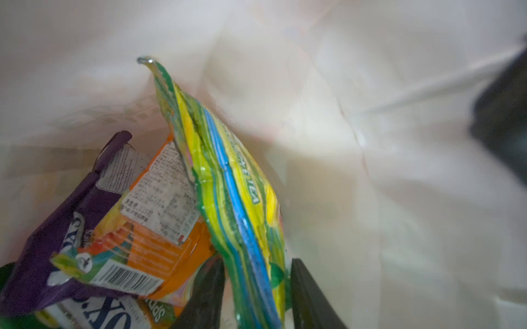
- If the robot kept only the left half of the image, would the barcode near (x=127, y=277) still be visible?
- yes
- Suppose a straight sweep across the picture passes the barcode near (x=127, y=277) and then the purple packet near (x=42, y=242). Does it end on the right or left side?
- left
